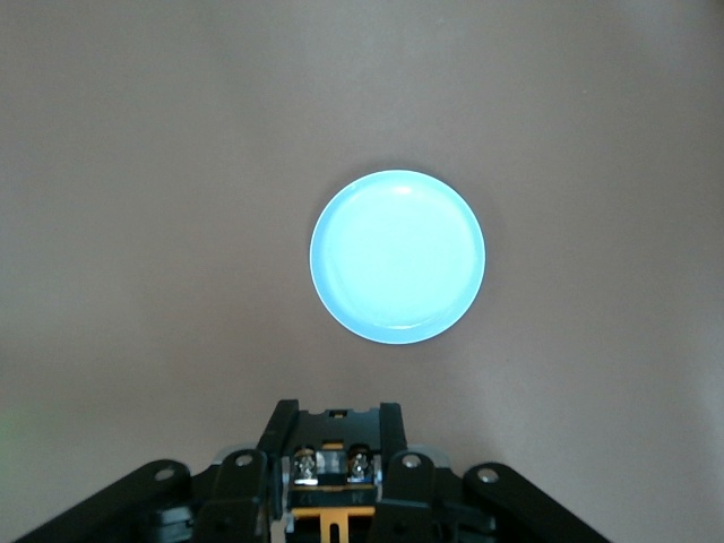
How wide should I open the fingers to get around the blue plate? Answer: Around 7.3 inches
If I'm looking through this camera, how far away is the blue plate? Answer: Around 18.9 inches
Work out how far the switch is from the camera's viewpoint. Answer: Around 5.2 inches
